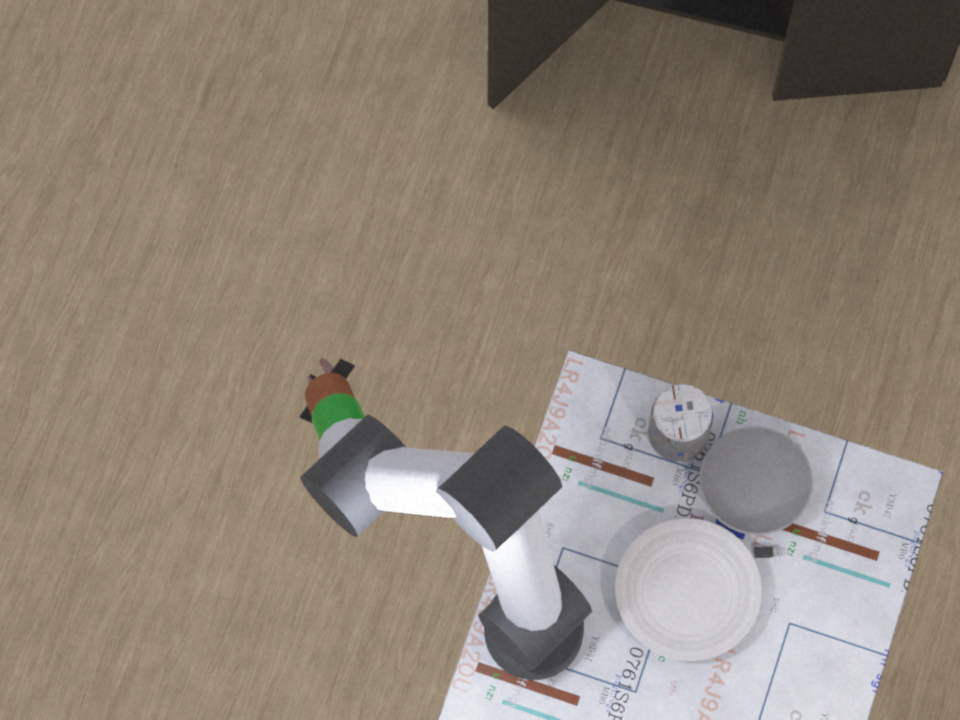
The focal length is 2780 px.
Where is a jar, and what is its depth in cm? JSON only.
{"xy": [680, 422], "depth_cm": 381.3}
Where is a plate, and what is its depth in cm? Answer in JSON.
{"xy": [688, 589], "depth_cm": 383.8}
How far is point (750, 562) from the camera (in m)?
3.831
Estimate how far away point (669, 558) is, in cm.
385.3
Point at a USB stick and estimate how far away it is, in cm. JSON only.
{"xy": [767, 552], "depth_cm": 384.9}
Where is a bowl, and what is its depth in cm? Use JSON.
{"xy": [756, 480], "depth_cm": 388.9}
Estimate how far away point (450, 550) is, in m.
4.548
